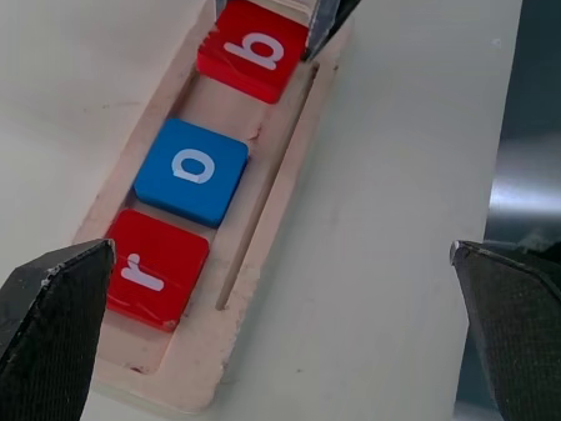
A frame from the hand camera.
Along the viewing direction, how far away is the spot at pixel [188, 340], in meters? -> 0.147 meters
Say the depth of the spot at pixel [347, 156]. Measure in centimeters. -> 18.8 centimeters
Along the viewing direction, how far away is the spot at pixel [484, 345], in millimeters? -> 91 millimeters
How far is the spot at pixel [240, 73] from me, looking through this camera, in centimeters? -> 15.7 centimeters
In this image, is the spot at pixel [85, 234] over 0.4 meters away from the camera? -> no
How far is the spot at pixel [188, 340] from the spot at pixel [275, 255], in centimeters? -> 4.1 centimeters
